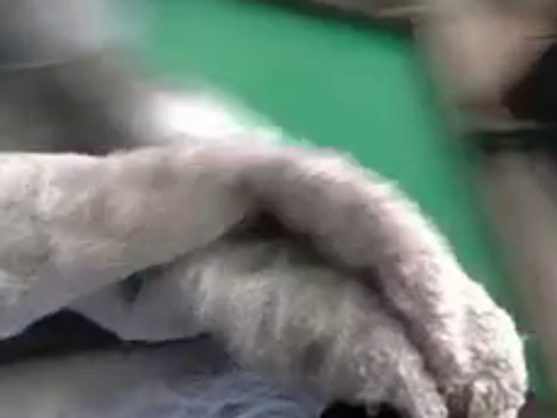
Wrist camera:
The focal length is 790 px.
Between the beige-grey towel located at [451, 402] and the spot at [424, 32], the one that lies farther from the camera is the spot at [424, 32].
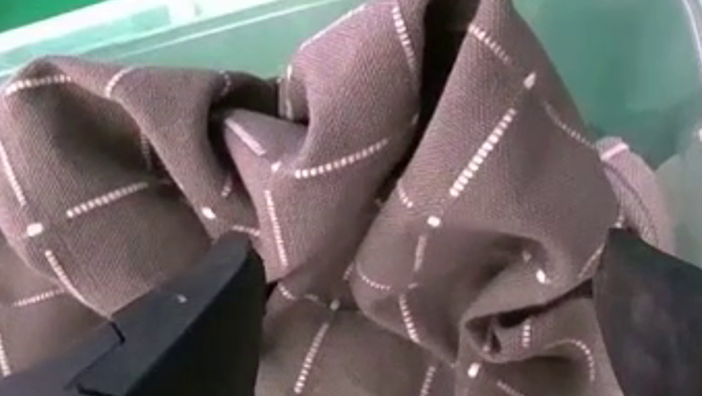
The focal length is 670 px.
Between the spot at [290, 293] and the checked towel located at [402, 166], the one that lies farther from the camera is the spot at [290, 293].
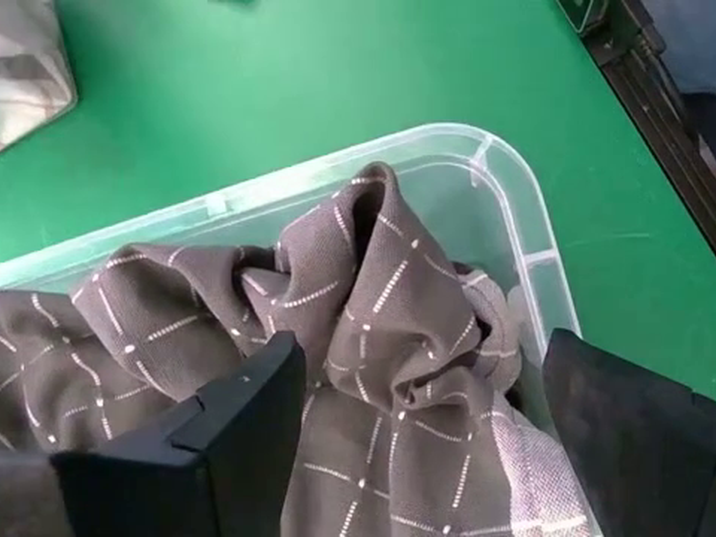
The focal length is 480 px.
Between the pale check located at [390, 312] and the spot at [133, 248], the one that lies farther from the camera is the spot at [133, 248].
